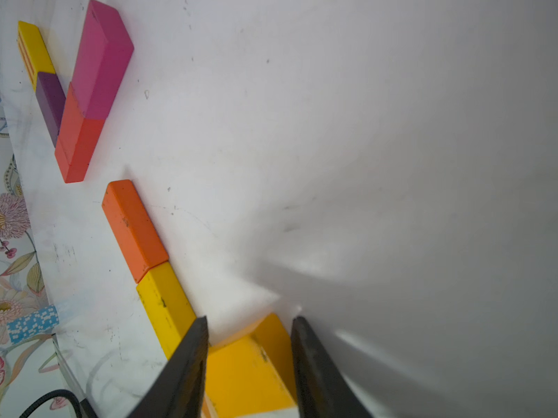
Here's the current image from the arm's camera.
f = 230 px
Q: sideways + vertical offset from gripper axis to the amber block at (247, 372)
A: 0.1 cm to the left and 1.5 cm down.
